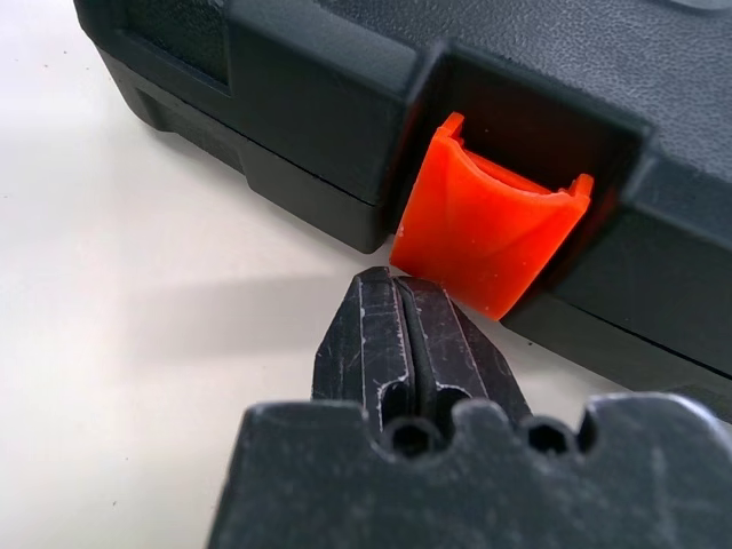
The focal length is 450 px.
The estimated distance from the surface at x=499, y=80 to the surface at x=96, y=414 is 102 millimeters.
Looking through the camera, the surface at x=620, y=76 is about 72 millimeters away.
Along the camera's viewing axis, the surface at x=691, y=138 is 67 millimeters out.
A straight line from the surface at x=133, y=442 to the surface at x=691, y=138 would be 115 millimeters long.
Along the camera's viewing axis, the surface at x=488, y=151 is 80 millimeters out.
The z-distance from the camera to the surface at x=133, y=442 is 94 millimeters.
